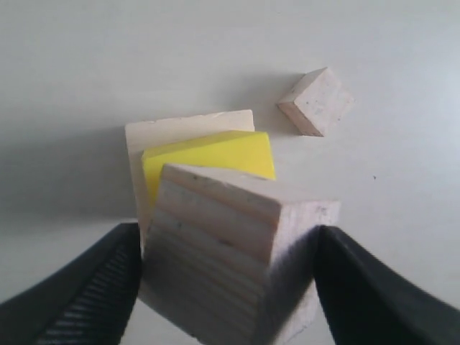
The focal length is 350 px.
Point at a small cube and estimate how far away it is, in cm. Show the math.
Location: (317, 103)
Opposite edges: (295, 124), (339, 81)
Size in pixels = sqrt((339 - 295)**2 + (124 - 81)**2) = 62 px
Real size ~ 4.9 cm
Distance = focal length * real size / size in pixels = 350 * 4.9 / 62 = 27.7 cm
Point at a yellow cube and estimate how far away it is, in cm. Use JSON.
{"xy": [240, 150], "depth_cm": 16.5}
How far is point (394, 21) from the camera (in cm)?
32.4
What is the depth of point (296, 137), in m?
0.316
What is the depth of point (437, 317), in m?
0.069
